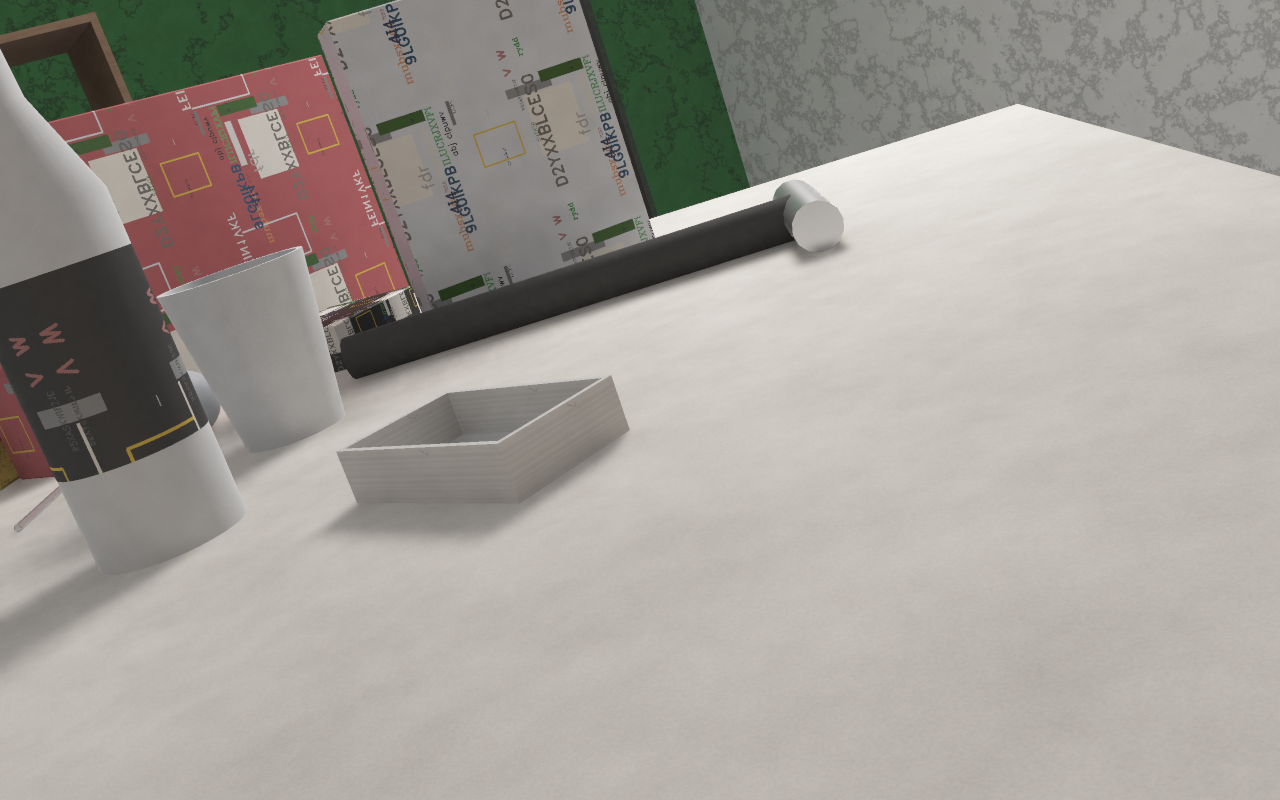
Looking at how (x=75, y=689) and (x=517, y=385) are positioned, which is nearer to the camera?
(x=75, y=689)

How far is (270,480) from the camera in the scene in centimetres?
53.9

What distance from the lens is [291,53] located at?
11.962 feet

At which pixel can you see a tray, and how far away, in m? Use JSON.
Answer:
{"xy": [485, 462], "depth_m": 0.399}

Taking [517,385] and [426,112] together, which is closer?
[517,385]

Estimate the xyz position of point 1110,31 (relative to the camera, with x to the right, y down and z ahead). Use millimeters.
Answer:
(1200, -940, 3128)

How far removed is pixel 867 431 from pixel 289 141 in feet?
2.031

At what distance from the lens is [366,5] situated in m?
3.759

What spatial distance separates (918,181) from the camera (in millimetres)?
746

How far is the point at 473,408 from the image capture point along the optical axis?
1.586 ft

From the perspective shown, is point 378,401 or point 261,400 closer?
point 261,400

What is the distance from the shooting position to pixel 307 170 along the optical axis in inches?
34.13

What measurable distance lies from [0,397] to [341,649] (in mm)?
501

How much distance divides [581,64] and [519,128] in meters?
0.057

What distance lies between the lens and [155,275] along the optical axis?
30.41 inches

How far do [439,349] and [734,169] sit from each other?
394.8 centimetres

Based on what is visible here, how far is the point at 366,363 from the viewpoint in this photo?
0.696 meters

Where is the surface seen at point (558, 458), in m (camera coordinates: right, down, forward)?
(-0.027, 0.020, 0.410)
